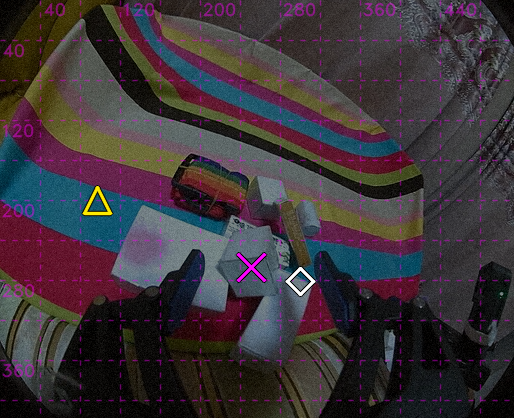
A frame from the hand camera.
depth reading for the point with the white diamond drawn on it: 163 millimetres
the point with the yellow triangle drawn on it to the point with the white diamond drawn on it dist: 216 millimetres
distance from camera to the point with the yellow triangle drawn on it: 153 millimetres
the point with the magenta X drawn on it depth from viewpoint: 133 millimetres
